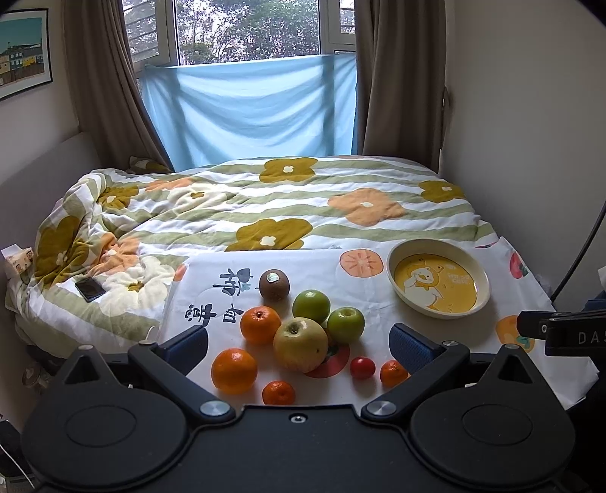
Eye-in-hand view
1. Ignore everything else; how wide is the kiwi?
I'd put it at 1.9 inches.
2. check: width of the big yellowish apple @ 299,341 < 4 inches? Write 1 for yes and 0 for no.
1
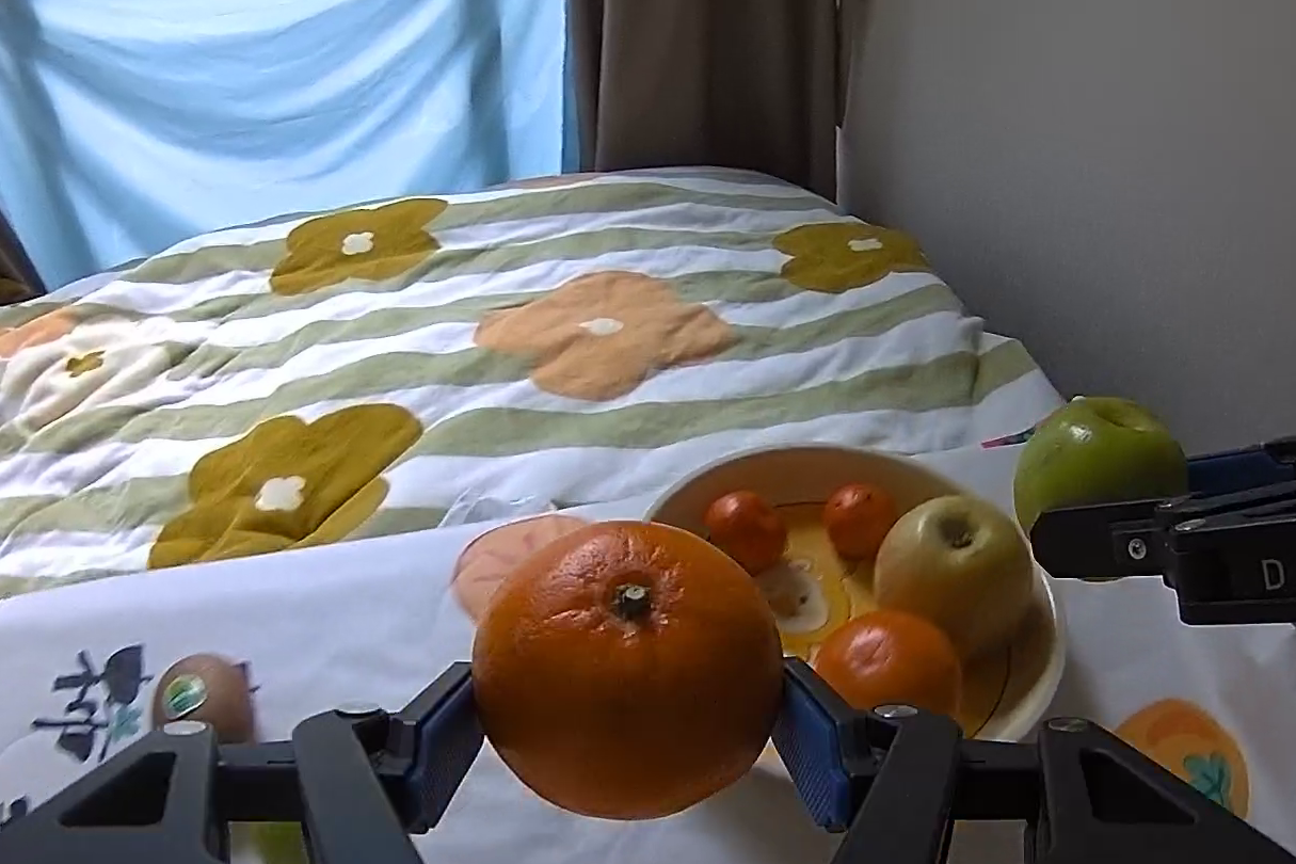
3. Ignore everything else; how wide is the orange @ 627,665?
I'd put it at 2.0 inches.
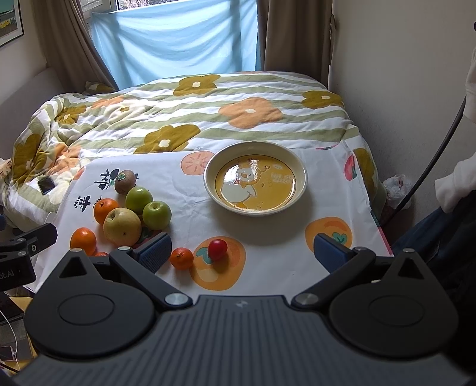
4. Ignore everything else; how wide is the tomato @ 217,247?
I'd put it at 1.2 inches.
